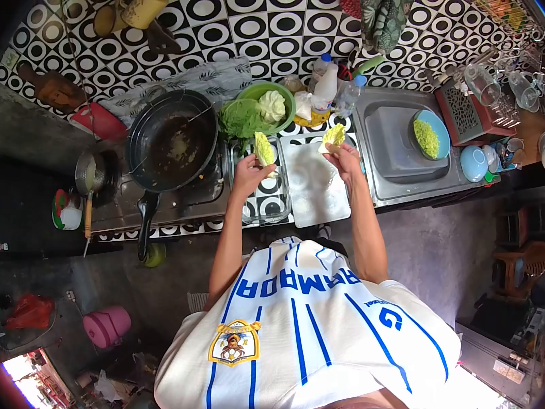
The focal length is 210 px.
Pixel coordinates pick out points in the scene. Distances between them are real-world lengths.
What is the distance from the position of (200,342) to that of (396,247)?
1745 millimetres

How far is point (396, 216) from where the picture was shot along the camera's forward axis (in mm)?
1559

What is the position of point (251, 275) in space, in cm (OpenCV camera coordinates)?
(-4.3, 13.9, 39.7)

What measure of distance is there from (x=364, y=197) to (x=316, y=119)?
0.404 metres

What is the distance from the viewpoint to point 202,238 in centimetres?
158.6

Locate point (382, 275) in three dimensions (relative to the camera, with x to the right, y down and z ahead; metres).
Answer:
(0.247, 0.164, 0.411)

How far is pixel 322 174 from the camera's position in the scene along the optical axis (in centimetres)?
72.3

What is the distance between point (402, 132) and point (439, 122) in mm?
187

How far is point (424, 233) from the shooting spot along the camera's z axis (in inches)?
59.75

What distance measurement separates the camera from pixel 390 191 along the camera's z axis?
0.727 meters

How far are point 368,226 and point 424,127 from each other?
0.533 meters

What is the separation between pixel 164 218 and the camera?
0.722 m

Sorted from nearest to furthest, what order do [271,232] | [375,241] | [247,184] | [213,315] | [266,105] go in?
[213,315] < [375,241] < [247,184] < [266,105] < [271,232]

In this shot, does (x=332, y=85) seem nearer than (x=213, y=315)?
No

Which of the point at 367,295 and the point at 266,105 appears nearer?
the point at 367,295

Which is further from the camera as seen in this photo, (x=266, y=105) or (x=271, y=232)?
(x=271, y=232)

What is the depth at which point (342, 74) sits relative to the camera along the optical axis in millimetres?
582

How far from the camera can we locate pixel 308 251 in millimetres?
480

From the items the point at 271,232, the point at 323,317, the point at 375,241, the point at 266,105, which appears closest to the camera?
the point at 323,317

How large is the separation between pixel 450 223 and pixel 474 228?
729 millimetres

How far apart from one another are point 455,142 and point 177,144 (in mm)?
1175

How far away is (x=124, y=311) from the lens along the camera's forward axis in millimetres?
1373

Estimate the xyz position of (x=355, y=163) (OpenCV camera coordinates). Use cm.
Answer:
(21.1, -10.2, 49.6)
